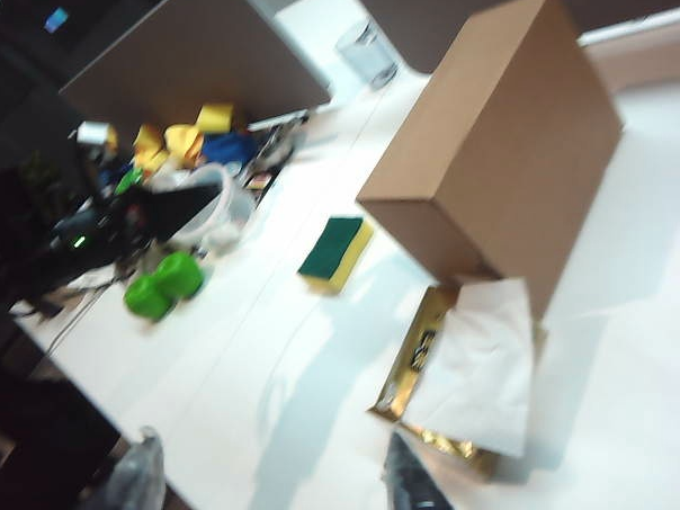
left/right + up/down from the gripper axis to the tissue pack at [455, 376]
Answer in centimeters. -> right: 10 cm, down: 22 cm
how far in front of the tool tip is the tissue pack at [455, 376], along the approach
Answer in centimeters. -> 22 cm
